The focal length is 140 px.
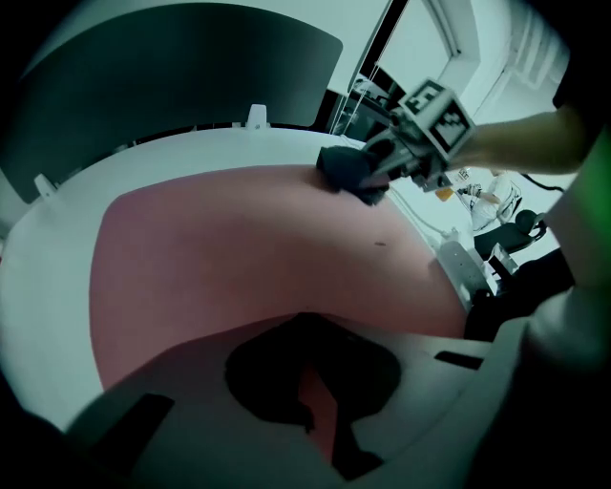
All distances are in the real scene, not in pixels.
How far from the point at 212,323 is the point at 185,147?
27.4cm

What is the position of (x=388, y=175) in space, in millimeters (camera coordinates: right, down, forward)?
(115, -98, 177)

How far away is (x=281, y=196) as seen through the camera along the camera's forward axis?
0.570ft

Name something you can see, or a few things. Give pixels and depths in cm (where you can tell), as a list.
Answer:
- dark bunched cloth (344, 172): 17.7 cm
- dark curved panel (172, 86)

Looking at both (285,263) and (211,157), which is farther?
(211,157)

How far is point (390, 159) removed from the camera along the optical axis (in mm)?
163

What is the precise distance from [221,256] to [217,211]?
5.2 centimetres

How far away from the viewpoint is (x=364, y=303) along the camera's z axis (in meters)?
0.138

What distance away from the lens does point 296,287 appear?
0.402ft

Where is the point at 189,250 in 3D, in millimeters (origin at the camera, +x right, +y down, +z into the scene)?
(-102, 6, 106)

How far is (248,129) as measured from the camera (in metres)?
0.255

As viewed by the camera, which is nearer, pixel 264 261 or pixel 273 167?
pixel 264 261

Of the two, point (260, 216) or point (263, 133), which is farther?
point (263, 133)

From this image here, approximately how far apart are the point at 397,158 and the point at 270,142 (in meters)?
0.228

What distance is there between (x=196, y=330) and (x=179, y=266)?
5.3 cm

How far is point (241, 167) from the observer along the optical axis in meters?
0.181

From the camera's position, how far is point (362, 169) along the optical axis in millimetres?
171

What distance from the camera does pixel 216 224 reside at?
5.01 inches
